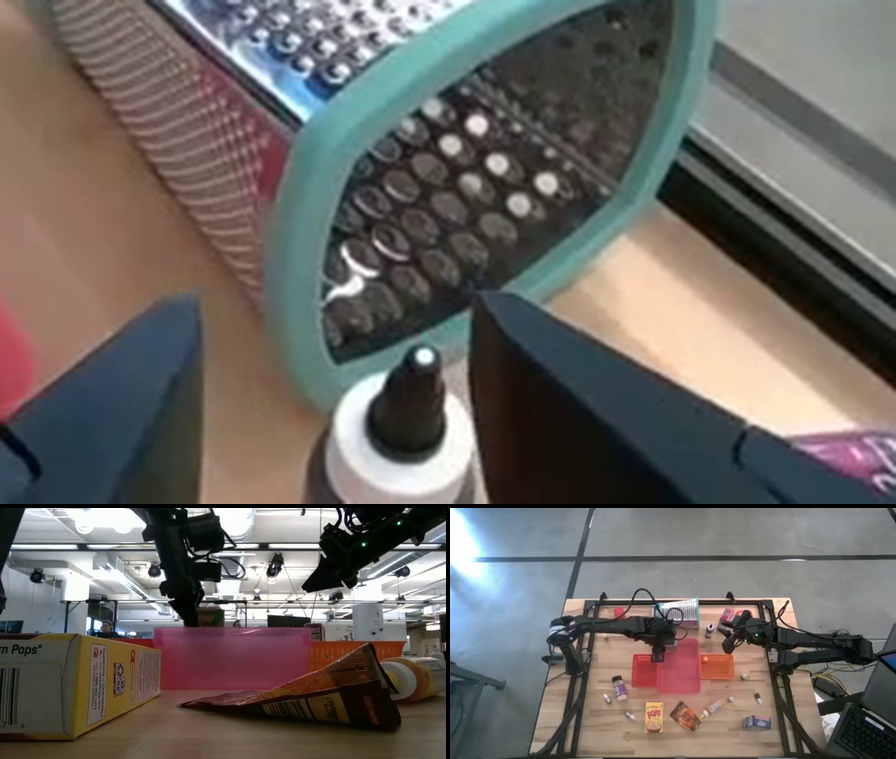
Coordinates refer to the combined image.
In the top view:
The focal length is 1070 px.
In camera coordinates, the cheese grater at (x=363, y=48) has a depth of 25.1 cm.
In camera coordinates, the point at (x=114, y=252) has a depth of 34.0 cm.
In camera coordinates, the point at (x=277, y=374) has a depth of 32.3 cm.
